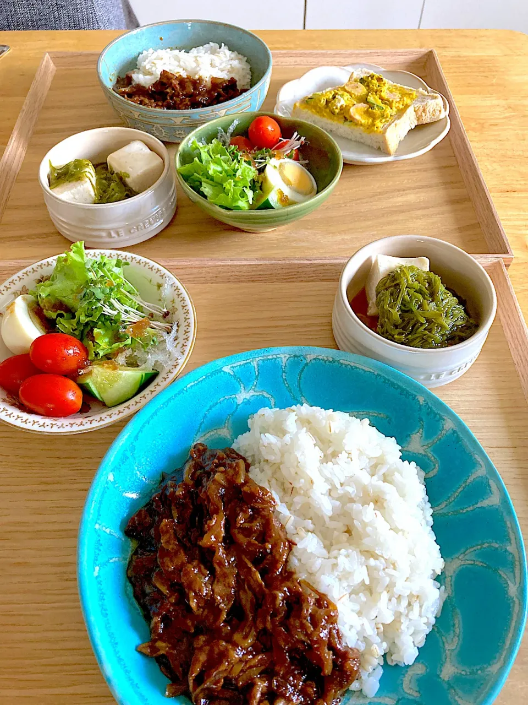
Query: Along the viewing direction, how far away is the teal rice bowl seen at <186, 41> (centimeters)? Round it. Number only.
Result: 73
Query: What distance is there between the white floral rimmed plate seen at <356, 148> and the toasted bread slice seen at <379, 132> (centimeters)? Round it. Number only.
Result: 3
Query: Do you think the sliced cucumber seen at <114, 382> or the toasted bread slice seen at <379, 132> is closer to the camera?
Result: sliced cucumber
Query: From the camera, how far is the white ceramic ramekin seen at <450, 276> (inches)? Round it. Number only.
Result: 21
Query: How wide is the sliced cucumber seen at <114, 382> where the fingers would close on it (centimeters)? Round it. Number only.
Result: 3
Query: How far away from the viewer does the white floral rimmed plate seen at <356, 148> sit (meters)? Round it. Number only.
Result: 0.67
